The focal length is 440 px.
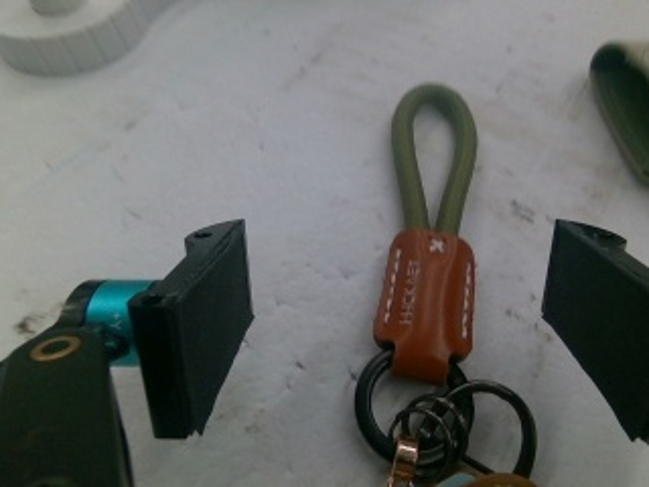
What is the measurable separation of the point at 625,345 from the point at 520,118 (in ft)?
0.360

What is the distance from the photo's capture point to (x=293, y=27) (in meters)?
0.191

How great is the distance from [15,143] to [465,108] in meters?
0.158

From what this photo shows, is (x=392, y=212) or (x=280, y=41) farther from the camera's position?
(x=280, y=41)

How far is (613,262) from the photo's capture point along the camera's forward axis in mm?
74

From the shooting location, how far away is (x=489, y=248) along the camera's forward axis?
129mm

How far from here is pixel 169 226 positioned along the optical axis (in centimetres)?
13.9

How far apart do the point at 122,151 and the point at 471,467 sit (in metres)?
0.144

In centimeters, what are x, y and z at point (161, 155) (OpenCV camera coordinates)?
(-5.5, -3.0, 15.5)

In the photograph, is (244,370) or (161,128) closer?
(244,370)

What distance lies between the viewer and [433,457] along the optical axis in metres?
0.095

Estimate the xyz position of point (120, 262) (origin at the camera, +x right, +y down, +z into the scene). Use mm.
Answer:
(-59, 6, 133)

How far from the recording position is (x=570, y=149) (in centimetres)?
14.8

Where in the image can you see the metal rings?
(447,412)

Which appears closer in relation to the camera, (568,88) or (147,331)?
(147,331)

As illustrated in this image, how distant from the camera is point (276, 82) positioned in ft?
0.565

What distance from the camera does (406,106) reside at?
0.154m
